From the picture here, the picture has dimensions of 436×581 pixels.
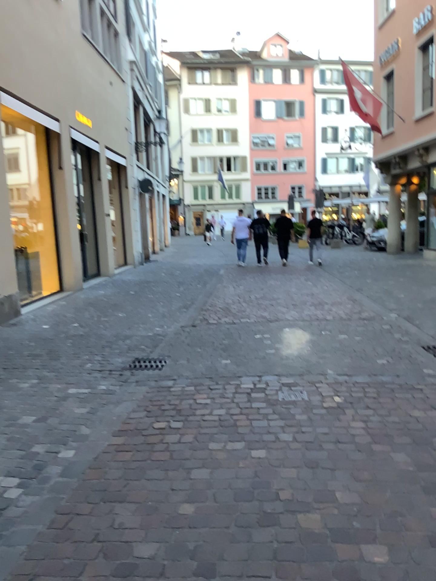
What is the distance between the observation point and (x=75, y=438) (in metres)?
3.15

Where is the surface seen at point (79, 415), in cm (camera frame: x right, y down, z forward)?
(-102, 97, 355)

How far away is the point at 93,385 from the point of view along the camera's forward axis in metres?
4.23

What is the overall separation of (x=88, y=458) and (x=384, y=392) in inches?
86.7

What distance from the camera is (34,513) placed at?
2.31 metres

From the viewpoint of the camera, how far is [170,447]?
2.92m

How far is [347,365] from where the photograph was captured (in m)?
4.41

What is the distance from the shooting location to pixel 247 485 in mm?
2430

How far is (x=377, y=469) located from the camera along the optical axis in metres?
2.52

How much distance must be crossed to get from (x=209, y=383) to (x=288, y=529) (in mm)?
2126

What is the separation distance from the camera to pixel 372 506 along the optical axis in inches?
86.7

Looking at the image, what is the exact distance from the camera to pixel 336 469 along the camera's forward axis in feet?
8.34

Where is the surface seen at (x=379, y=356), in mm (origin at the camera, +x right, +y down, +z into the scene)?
(1565, 697, 4641)

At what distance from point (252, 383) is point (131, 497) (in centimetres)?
183

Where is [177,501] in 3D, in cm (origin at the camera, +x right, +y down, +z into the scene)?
(-19, 105, 233)

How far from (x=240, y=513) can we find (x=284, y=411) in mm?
1252
